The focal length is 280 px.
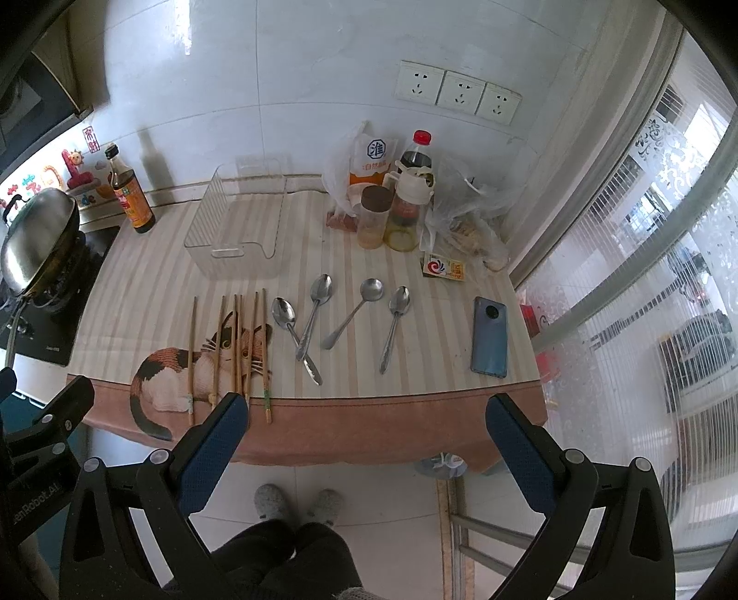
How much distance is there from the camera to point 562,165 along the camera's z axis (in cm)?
42.9

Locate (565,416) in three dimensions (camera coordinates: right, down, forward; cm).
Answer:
(46.2, 24.7, 53.3)

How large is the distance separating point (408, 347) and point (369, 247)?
218mm

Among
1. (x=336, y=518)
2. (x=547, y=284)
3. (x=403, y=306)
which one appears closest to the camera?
(x=403, y=306)

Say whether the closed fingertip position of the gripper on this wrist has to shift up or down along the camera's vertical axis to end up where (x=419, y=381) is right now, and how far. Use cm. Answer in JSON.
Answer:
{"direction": "down", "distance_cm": 7.4}

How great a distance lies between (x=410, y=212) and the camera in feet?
1.60

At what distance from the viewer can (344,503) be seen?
932 millimetres

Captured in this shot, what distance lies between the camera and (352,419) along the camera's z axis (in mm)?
404

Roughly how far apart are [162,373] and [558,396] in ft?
2.75

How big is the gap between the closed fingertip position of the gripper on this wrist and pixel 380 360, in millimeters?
329

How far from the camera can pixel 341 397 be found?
417 mm

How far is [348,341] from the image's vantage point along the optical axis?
18.23 inches

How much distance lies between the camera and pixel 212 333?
1.407 feet

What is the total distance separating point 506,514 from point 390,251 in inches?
34.69

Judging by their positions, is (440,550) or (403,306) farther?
(440,550)

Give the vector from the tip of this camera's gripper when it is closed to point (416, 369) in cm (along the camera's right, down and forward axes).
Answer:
(7.1, 5.5, 32.8)

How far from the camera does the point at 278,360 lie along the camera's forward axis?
1.405 feet

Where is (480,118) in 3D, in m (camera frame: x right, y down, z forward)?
(0.230, -0.417, 0.472)

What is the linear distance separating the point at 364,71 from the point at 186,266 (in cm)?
51.4

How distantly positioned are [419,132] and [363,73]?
0.525 ft

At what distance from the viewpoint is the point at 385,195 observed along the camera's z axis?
0.48 meters

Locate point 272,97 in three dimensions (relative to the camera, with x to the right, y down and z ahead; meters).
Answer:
(-0.194, -0.415, 0.403)

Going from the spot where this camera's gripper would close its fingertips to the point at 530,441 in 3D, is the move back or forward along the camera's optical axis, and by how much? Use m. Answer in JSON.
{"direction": "back", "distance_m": 0.055}

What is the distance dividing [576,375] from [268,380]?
0.64 meters

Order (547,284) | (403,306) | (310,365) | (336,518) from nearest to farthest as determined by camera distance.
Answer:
1. (310,365)
2. (403,306)
3. (547,284)
4. (336,518)

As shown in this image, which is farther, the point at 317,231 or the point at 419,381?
the point at 317,231

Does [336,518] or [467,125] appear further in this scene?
[336,518]
